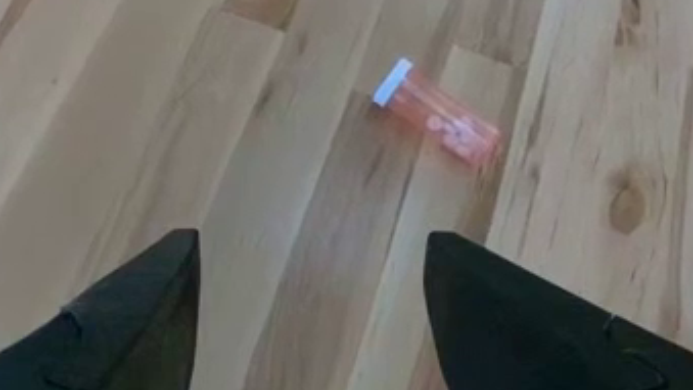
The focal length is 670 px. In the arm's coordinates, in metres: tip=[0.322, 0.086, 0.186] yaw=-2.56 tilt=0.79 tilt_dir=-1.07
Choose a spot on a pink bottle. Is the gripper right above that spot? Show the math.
Pink bottle: at (436, 115)
Going straight down, the gripper lands at: (257, 384)
Gap right in the image: about 0.092 m
Gap up in the image: about 0.130 m
Image right, in the arm's axes = (cos(yaw), sin(yaw)) = (cos(-2.56), sin(-2.56)) = (-0.836, -0.549)
Image up, in the arm's axes = (-sin(yaw), cos(yaw)) = (0.549, -0.836)
Move = gap right * image right + gap up * image up = 0.092 * (-0.836, -0.549) + 0.130 * (0.549, -0.836) = (-0.006, -0.159) m
Target = tip + move = (0.322, 0.086) + (-0.006, -0.159) = (0.316, -0.073) m
Length of the move = sqrt((-0.006)^2 + (-0.159)^2) = 0.159 m
Lined up (within 0.02 m)? 0.159 >= 0.02, so no
